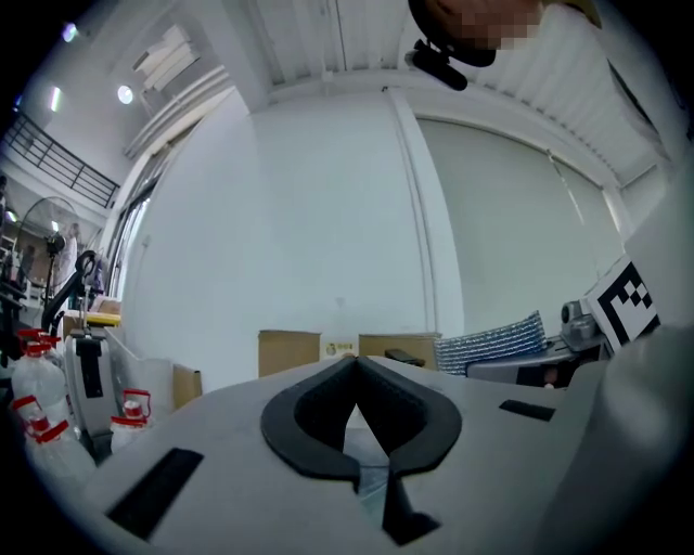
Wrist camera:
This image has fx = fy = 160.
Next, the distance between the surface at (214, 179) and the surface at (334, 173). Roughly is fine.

0.80 m

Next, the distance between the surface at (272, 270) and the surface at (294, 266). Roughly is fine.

0.09 m

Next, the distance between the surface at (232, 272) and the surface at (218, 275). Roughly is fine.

0.08 m

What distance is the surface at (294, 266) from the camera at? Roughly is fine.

It's about 0.57 m away.

